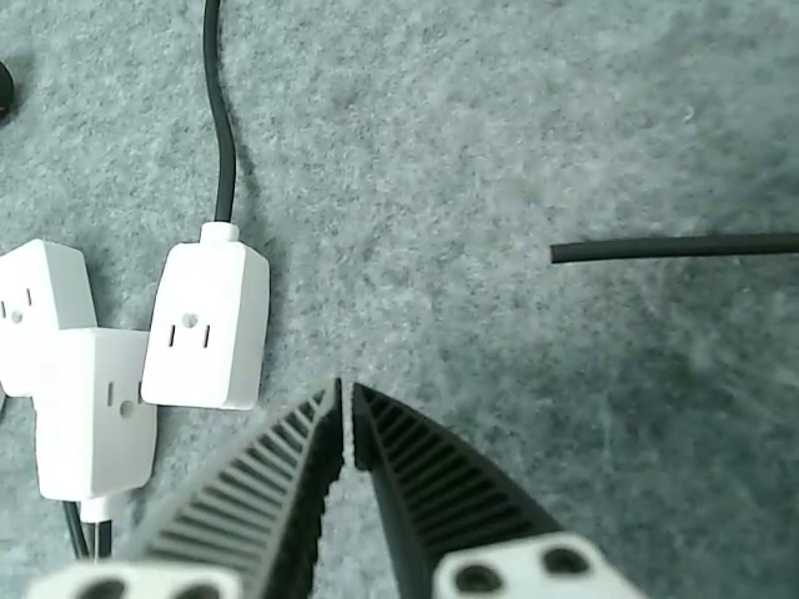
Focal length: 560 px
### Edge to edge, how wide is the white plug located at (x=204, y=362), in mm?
34 mm

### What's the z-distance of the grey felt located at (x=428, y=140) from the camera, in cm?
17.7 cm

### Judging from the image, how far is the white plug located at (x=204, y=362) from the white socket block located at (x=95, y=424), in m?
0.036 m

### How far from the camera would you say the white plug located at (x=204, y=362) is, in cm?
16.2 cm

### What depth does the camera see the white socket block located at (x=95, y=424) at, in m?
0.162 m

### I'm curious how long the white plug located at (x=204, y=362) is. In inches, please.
2.2 in

